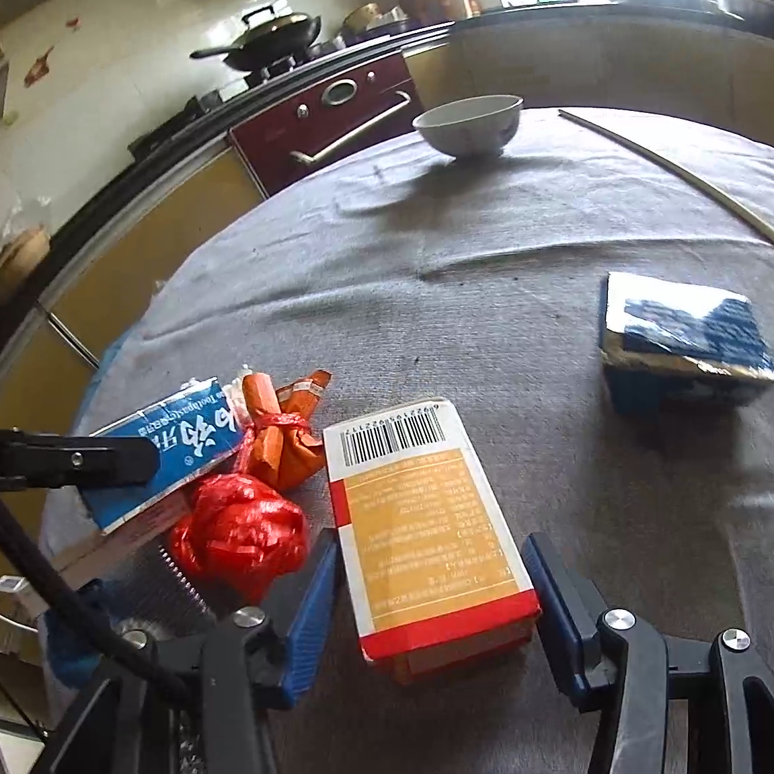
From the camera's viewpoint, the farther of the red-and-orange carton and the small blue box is the small blue box.
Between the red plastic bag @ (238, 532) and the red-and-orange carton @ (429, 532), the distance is 81 mm.
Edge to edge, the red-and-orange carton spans 44 mm.
